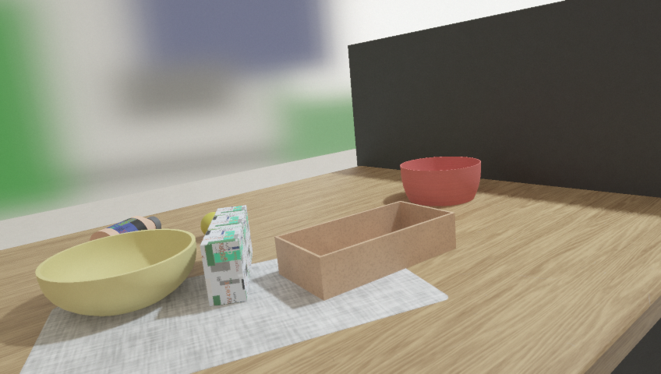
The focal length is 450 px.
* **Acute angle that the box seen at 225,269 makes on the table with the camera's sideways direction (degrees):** 83
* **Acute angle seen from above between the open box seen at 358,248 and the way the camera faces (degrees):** 57
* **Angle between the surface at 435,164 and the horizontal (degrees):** 87
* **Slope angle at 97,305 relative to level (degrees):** 62
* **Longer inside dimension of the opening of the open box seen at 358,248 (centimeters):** 20.6
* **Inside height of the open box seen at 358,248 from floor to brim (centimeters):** 4.6
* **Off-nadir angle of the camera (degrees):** 78
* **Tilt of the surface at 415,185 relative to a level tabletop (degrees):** 83
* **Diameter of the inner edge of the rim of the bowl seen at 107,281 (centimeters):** 16.4
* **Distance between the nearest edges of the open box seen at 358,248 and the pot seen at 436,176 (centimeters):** 14.1
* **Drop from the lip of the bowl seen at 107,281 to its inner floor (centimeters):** 4.9
